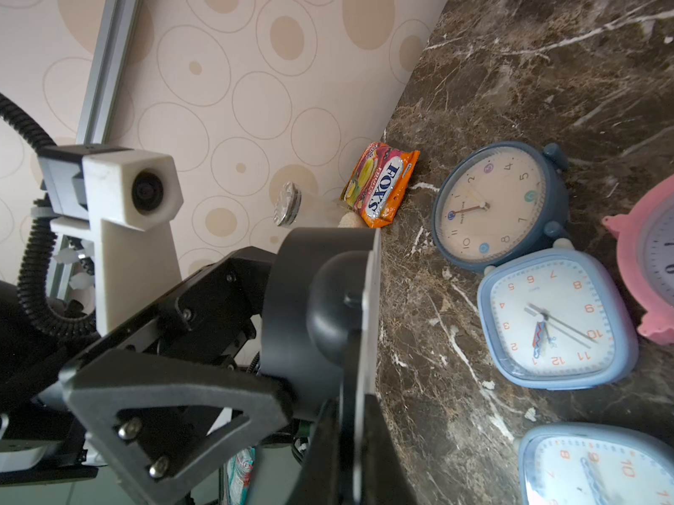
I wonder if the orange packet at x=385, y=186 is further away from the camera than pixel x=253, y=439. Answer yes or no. Yes
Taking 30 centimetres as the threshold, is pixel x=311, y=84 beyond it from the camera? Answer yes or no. Yes
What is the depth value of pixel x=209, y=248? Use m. 0.597 metres from the camera.
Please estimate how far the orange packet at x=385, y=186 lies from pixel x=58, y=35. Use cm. About 49.1 centimetres apart.
